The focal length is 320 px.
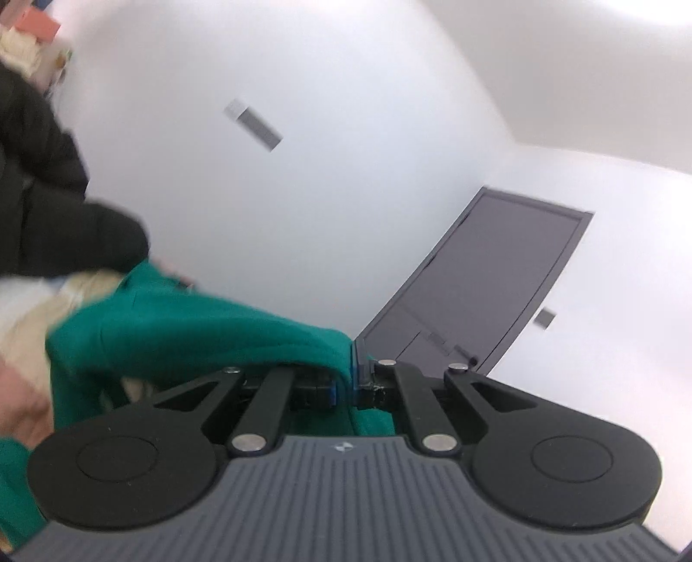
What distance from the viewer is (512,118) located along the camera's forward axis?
2.149 metres

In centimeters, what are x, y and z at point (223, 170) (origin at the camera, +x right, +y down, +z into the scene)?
(-67.5, -59.0, 164.4)

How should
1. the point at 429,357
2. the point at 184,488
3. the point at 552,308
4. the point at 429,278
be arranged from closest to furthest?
the point at 184,488, the point at 552,308, the point at 429,357, the point at 429,278

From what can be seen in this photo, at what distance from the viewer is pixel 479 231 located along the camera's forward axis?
2.262 metres

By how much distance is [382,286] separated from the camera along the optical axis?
240.5cm

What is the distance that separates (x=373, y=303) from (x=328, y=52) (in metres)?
1.772

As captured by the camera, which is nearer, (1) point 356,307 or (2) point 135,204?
(2) point 135,204

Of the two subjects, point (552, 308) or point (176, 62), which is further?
point (552, 308)

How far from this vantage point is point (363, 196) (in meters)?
2.074

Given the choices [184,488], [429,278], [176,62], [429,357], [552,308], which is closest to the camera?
[184,488]

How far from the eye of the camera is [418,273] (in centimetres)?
246.8

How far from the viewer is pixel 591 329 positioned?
1296 millimetres

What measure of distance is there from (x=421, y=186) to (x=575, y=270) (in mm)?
1210

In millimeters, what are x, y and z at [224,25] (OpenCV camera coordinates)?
(-657, -1366, 1267)

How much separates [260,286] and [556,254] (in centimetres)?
187.8

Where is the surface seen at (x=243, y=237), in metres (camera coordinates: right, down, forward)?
(-0.601, -0.233, 1.844)

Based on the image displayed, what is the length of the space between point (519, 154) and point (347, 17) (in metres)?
1.826

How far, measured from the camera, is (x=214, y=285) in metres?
1.869

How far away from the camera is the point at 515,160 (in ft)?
7.832

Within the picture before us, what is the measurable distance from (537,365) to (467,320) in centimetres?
57.3

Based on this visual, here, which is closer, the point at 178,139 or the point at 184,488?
the point at 184,488

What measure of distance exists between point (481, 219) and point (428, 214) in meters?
0.426

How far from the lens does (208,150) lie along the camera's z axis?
5.120ft
